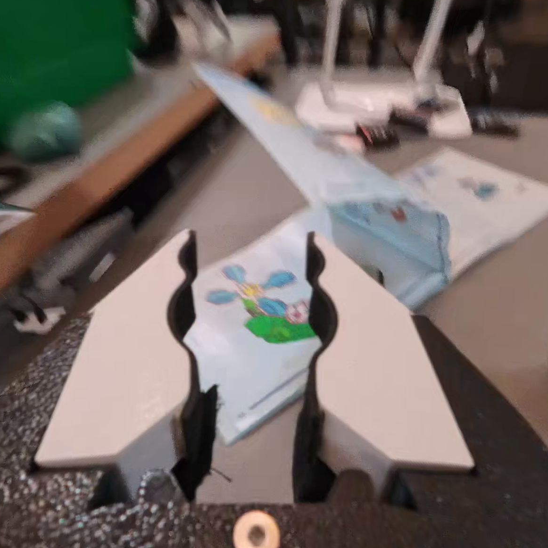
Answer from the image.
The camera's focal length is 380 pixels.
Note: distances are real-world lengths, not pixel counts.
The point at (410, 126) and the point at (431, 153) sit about 53 mm from each other.
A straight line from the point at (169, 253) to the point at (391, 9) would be 2619 mm long.
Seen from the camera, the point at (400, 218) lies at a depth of 283 mm.
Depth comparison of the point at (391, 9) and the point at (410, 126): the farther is the point at (391, 9).
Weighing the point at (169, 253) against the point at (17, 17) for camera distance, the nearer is the point at (169, 253).
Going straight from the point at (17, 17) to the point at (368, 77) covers 533 mm.
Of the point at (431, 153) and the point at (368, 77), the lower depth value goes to the point at (431, 153).
